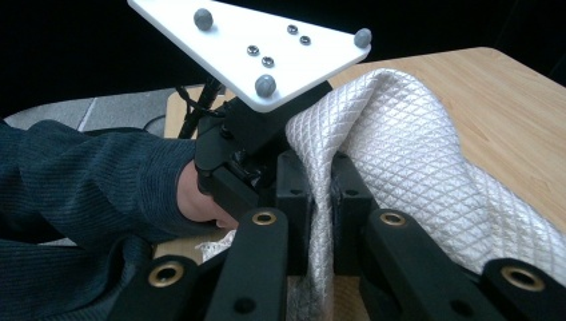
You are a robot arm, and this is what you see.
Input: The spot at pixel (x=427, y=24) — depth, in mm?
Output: Around 1109 mm.
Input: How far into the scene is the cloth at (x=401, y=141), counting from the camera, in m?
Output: 0.104 m, roughly.
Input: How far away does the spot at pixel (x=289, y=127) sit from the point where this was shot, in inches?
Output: Looks like 4.4 in.
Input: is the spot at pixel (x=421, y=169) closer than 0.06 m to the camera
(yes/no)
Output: no
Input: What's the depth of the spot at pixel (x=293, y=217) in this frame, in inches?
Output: Somewhere near 3.1 in.
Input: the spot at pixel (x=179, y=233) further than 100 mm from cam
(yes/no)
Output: yes
